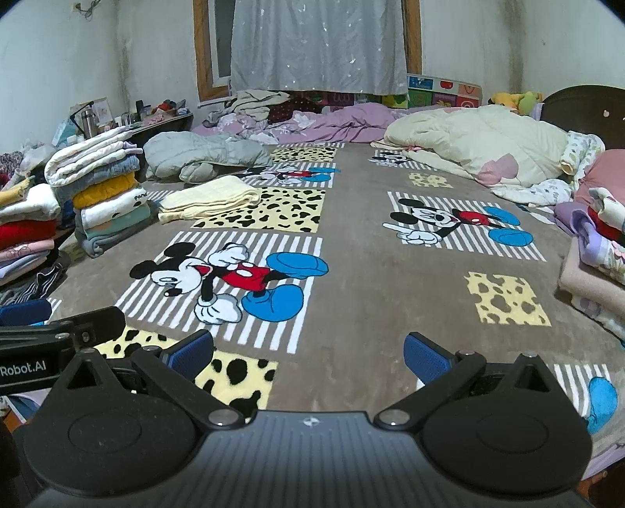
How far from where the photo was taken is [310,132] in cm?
140.4

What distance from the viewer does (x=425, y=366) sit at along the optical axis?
10.6 cm

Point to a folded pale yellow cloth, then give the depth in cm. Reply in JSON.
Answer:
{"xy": [208, 203], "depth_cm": 71.4}

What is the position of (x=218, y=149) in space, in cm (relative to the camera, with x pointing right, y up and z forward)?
(-33.5, 42.8, 99.6)

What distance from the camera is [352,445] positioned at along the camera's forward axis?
0.160 feet

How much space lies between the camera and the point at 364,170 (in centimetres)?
97.4

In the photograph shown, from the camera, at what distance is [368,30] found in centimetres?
132.5

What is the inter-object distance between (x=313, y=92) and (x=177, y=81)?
41.45 inches

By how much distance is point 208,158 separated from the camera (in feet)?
3.17

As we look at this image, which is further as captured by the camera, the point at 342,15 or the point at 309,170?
the point at 342,15

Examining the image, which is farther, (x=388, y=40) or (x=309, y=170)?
(x=388, y=40)

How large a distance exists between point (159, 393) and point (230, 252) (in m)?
0.51

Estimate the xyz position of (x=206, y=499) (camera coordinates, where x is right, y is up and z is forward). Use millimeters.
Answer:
(-16, -38, 33)

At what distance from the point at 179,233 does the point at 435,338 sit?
22.92 inches

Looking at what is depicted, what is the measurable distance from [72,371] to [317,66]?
1.93 metres

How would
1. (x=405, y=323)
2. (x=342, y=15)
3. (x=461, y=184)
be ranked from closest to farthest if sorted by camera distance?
(x=405, y=323), (x=461, y=184), (x=342, y=15)

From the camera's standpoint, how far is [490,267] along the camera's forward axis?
482 mm

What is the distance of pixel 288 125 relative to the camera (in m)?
1.44
